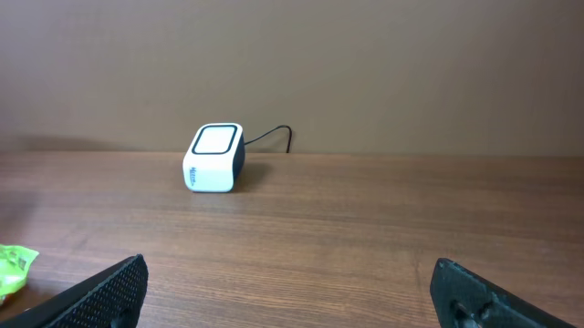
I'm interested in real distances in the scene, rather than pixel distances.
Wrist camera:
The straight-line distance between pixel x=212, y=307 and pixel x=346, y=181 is 12 inches.
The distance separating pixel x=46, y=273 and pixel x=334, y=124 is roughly 20 inches.
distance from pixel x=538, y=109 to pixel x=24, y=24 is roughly 41 inches
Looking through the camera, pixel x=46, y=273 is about 14 inches away.
